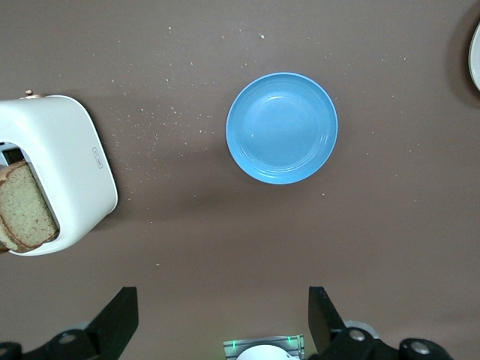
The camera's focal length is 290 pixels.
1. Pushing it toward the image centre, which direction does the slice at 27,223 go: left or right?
right
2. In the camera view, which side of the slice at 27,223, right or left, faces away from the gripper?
left
